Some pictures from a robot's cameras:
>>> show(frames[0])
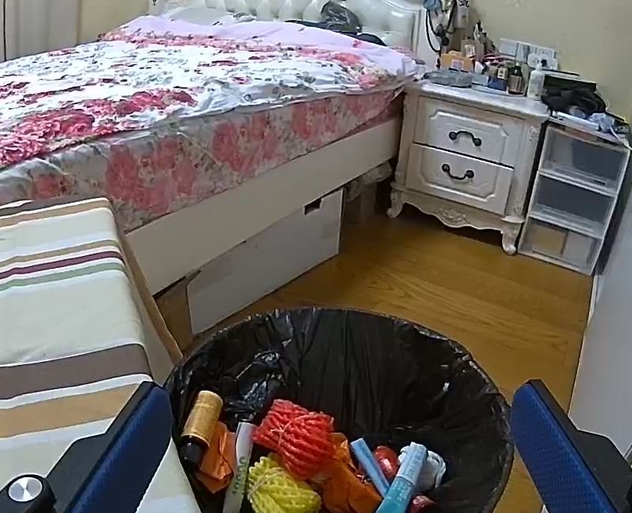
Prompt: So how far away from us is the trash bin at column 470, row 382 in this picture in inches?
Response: 15.8

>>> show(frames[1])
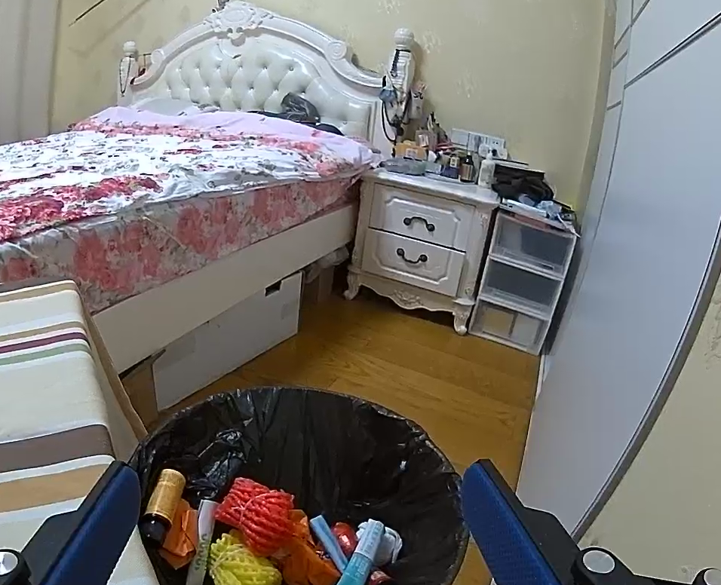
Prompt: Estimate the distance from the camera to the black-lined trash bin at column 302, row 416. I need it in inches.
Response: 17.1

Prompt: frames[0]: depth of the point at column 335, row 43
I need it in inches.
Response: 66.8

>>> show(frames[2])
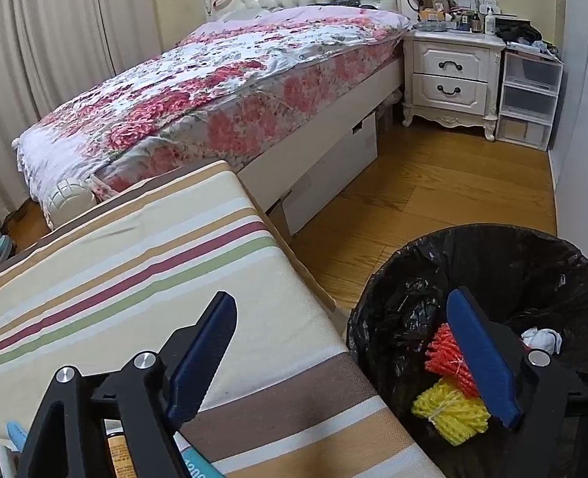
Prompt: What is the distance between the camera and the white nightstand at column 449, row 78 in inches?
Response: 50.8

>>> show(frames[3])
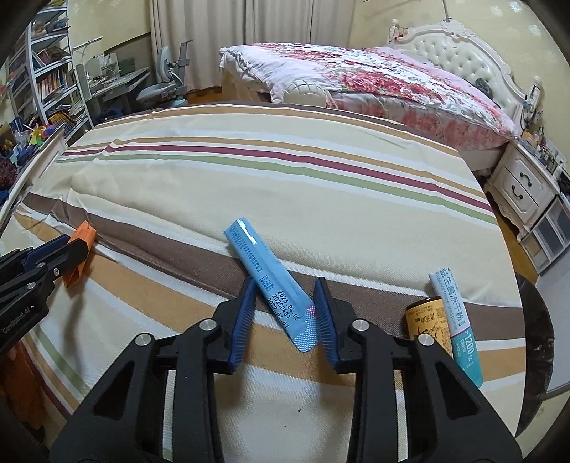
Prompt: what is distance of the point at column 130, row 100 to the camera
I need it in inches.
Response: 58.0

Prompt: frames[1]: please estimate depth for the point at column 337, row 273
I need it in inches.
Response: 78.6

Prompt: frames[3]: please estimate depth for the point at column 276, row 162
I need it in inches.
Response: 7.9

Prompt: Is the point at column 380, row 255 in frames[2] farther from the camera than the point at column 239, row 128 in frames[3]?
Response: yes

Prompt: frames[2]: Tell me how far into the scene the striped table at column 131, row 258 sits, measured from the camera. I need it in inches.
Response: 9.7

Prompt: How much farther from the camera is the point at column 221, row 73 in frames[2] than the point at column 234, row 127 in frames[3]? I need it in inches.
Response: 18.4

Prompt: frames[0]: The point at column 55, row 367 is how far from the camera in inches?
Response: 10.8

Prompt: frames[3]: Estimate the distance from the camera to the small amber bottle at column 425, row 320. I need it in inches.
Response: 3.6

